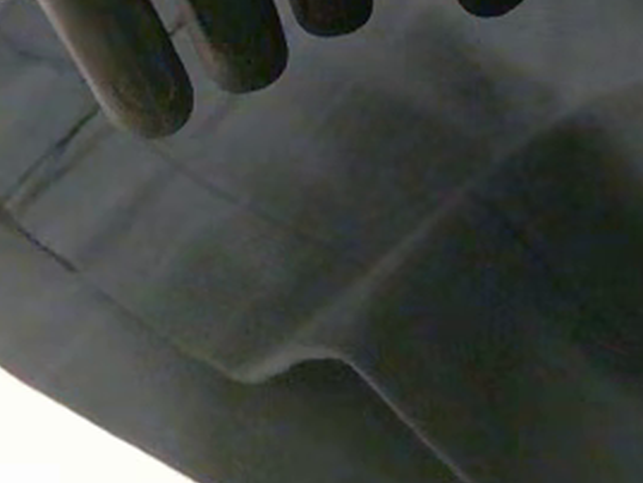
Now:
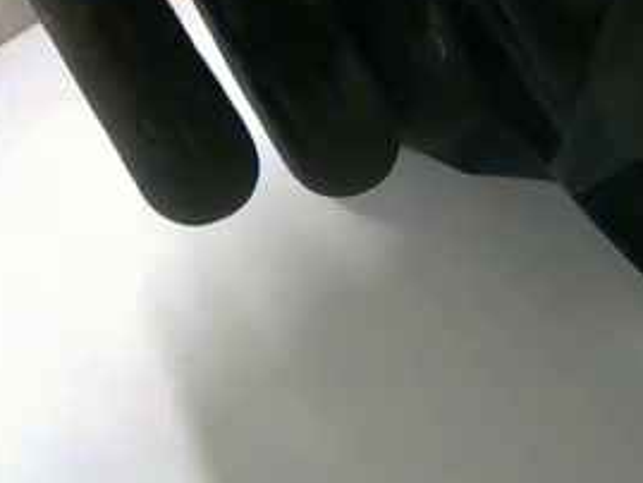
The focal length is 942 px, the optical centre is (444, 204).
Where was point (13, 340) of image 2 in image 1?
out of view
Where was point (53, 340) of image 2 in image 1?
out of view
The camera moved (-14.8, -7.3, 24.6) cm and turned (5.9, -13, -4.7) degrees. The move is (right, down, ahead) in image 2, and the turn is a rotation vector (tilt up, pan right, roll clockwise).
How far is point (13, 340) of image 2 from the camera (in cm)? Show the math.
Match in image 1: out of view, so can't triangulate
Depth by eye ≈ 24.5 cm
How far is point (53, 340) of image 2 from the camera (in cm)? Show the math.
Match in image 1: out of view, so can't triangulate
Depth by eye ≈ 23.6 cm
